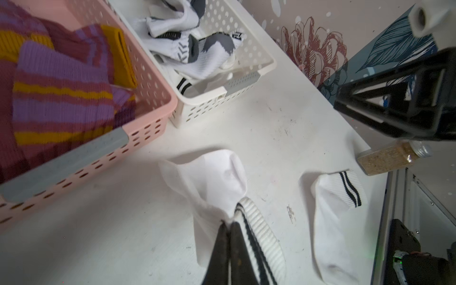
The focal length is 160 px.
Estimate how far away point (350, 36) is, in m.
0.434
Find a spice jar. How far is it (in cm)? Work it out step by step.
Pixel: (390, 159)
Edges: (389, 144), (397, 169)
Size in pixels = sqrt((397 - 389)**2 + (169 - 144)**2) = 26 px
Physical size ~ 5.5 cm
Distance = focal length * physical size / size in pixels = 160 * 5.5 / 26 = 33.8 cm
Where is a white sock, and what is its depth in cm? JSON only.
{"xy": [214, 182], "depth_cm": 24.3}
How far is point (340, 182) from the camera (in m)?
0.341
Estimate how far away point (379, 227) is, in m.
0.349
